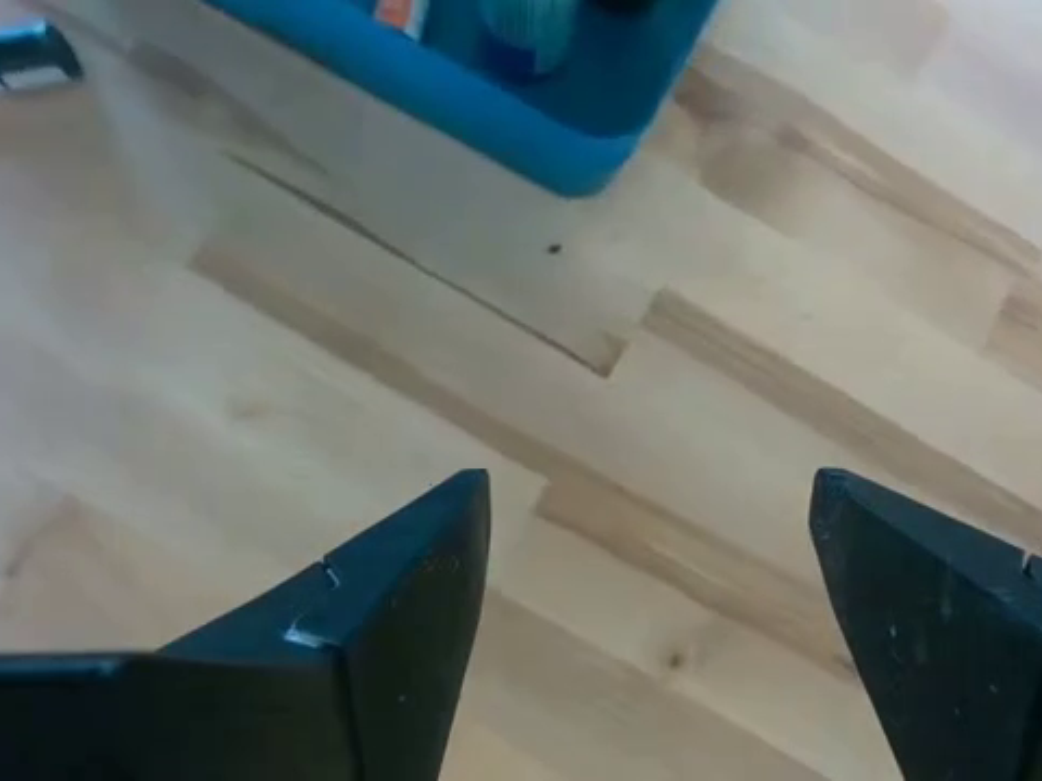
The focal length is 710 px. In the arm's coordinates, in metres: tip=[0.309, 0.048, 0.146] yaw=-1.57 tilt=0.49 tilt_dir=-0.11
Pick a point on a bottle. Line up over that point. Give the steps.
Bottle: pixel (9, 61)
Spot straight below the gripper: (610, 492)
Error right in the picture ≈ -0.210 m
Error up in the picture ≈ 0.147 m
Picture right, in the arm's axes = (cos(yaw), sin(yaw)) = (cos(-1.57), sin(-1.57)) = (0.001, -1.000)
Picture up, in the arm's axes = (-sin(yaw), cos(yaw)) = (1.000, 0.001)
Move = error right × picture right + error up × picture up = -0.210 × (0.001, -1.000) + 0.147 × (1.000, 0.001) = (0.147, 0.210) m
Goal = tip + move = (0.309, 0.048) + (0.147, 0.210) = (0.456, 0.258) m
Distance to move = √(0.147² + 0.210²) = 0.256 m
Lined up before moving (within 0.02 m)? 0.256 ≥ 0.02, so no
